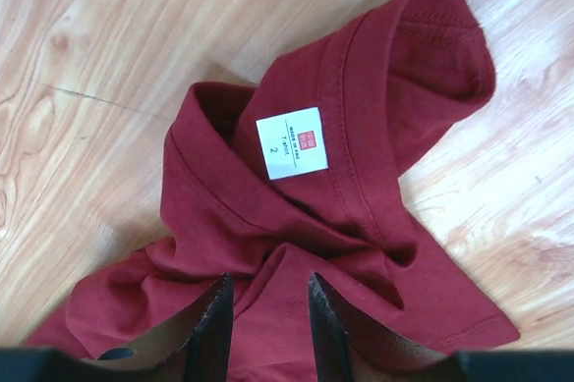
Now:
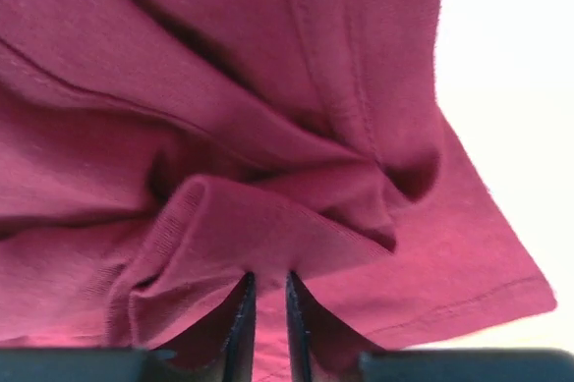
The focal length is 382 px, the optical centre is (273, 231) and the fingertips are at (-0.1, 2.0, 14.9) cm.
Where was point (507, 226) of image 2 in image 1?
[470, 282]
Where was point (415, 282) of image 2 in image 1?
[421, 320]
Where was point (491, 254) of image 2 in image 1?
[466, 301]
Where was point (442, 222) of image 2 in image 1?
[429, 281]
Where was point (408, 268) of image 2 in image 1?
[415, 311]
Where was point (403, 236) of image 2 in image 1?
[407, 289]
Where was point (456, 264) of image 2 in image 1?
[445, 308]
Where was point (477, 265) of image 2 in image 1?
[458, 308]
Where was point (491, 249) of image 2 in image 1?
[465, 297]
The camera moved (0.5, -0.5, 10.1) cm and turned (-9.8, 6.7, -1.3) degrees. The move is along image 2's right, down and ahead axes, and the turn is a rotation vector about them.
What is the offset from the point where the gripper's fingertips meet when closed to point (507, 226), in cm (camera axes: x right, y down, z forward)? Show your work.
In image 1: (470, 282)
Lens distortion: small
Corrected for the turn = (470, 282) rotated by (9.8, -6.7, 1.3) degrees = (415, 219)
Parallax in x = 415 − 507 = -92 px
Pixels from centre = 415 − 273 = 142 px
Depth = (focal length × move right − pixels from centre × move ahead) ÷ parallax = (382 × 0.5 − 142 × 10.1) ÷ (-92) = (191 − 1434.2) ÷ (-92) = -1243.2 ÷ (-92) = 13.5 cm
Right of the camera = (x − centre x) × depth ÷ focal length = (507 − 273) × 13.5 ÷ 382 = 8.3 cm
Down from the camera = (y − centre y) × depth ÷ focal length = (226 − 231) × 13.5 ÷ 382 = -0.2 cm
From the fingertips = (right, down, depth) − fingertips = (8.3, -0.2, 13.5) − (-0.1, 2.0, 14.9) = (8.4, -2.2, -1.4) cm
Would closing now pinch that exact spot? no
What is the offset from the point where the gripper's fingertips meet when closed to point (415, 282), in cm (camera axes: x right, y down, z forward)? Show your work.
In image 1: (421, 320)
Lens distortion: small
Corrected for the turn = (421, 320) rotated by (9.8, -6.7, 1.3) degrees = (367, 254)
Parallax in x = 367 − 415 = -48 px
Pixels from centre = 367 − 273 = 94 px
Depth = (focal length × move right − pixels from centre × move ahead) ÷ parallax = (382 × 0.5 − 94 × 10.1) ÷ (-48) = (191 − 949.4) ÷ (-48) = -758.4 ÷ (-48) = 15.8 cm
Right of the camera = (x − centre x) × depth ÷ focal length = (415 − 273) × 15.8 ÷ 382 = 5.9 cm
Down from the camera = (y − centre y) × depth ÷ focal length = (282 − 231) × 15.8 ÷ 382 = 2.1 cm
From the fingertips = (right, down, depth) − fingertips = (5.9, 2.1, 15.8) − (-0.1, 2.0, 14.9) = (6.0, 0.1, 0.9) cm
Would closing now pinch that exact spot? no
